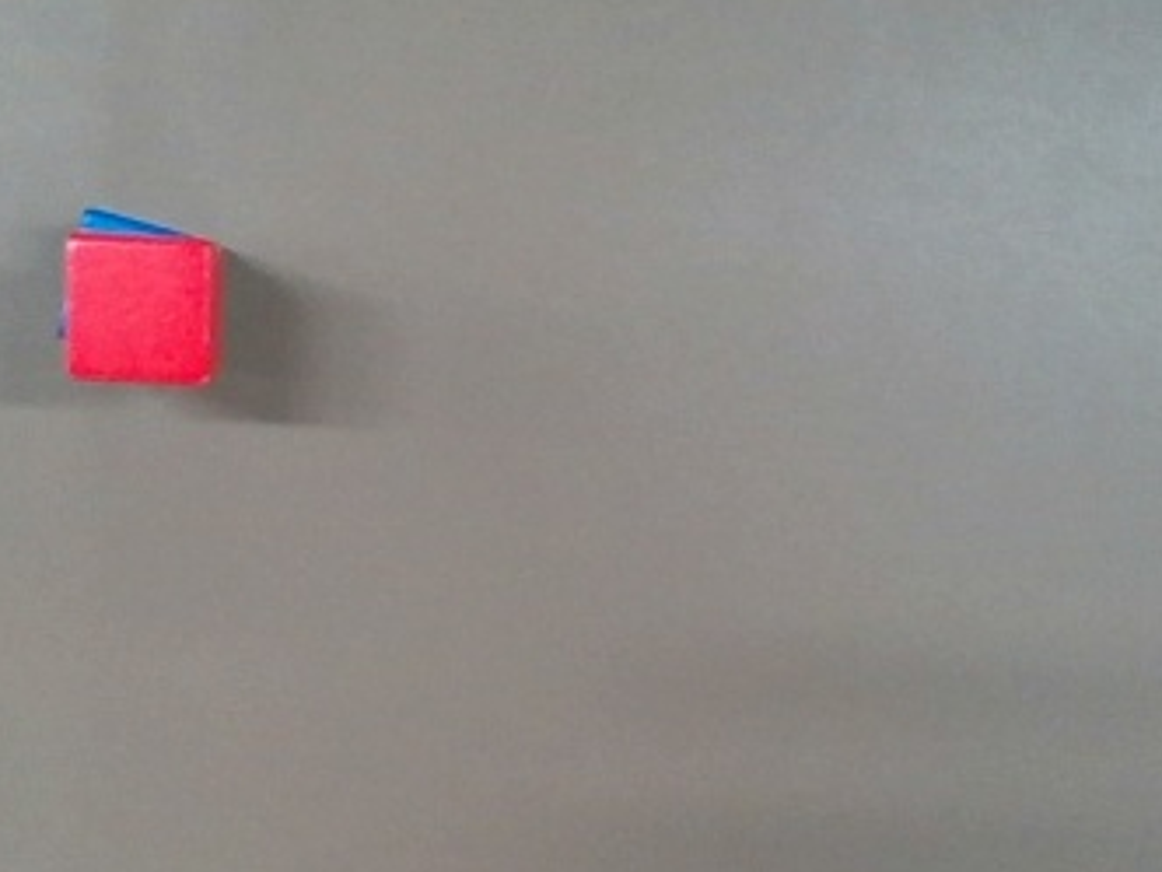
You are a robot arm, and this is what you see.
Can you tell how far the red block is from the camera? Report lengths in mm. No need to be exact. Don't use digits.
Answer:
four hundred eighty-five millimetres
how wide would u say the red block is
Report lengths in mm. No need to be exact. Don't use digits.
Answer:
fifty-four millimetres
